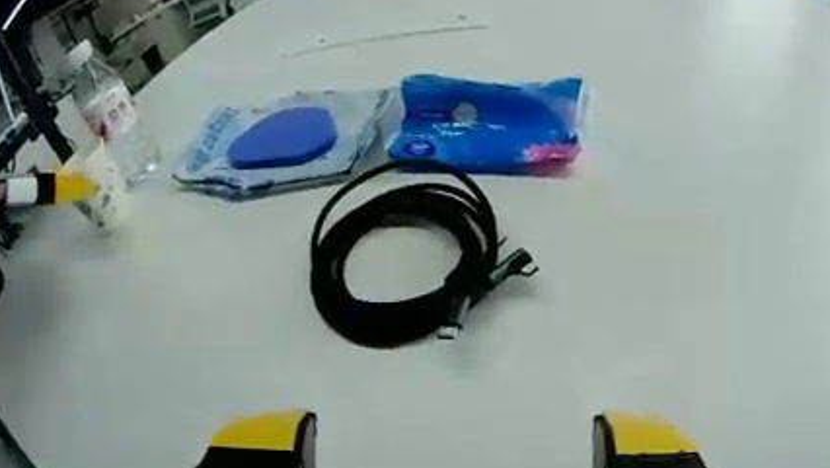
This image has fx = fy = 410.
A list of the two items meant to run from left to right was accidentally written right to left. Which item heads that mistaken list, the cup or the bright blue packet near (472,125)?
The bright blue packet.
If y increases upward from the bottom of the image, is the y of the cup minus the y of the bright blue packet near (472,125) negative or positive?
Negative.
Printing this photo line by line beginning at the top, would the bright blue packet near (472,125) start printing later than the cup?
No.
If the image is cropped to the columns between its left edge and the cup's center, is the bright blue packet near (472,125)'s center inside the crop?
No.
